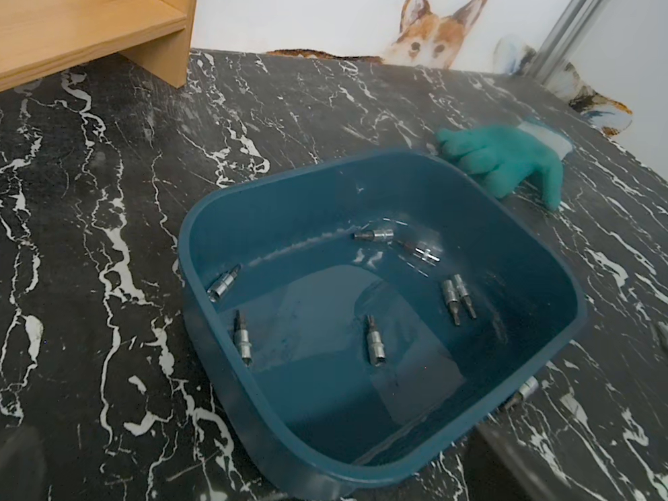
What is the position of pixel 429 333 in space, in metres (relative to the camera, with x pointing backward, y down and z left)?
(-0.340, 0.052, -0.063)

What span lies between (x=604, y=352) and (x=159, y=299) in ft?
1.117

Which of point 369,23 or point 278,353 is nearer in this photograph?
point 278,353

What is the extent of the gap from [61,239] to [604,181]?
0.617 meters

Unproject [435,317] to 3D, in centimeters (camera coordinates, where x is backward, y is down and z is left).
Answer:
(-35.2, 4.3, -6.9)

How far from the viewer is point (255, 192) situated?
0.281m

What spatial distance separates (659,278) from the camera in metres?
0.507

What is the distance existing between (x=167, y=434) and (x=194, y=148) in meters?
0.231

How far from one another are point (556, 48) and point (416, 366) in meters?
0.708

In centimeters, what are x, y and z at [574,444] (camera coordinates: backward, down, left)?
(-33.2, 11.1, -14.7)

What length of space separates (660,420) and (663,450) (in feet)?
0.079

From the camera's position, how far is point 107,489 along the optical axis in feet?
0.679

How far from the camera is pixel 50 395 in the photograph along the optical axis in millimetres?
219

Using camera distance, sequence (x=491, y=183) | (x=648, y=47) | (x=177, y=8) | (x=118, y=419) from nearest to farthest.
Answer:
(x=118, y=419), (x=177, y=8), (x=491, y=183), (x=648, y=47)

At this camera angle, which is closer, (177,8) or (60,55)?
(60,55)

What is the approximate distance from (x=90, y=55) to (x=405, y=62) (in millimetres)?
511

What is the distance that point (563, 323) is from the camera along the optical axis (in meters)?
0.318

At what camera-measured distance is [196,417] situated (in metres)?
0.243

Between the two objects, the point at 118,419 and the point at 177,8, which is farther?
the point at 177,8

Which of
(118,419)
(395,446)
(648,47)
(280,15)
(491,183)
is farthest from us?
(648,47)

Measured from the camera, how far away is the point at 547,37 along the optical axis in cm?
80.2

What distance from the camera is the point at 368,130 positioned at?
505mm

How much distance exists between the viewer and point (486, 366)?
34.1 cm
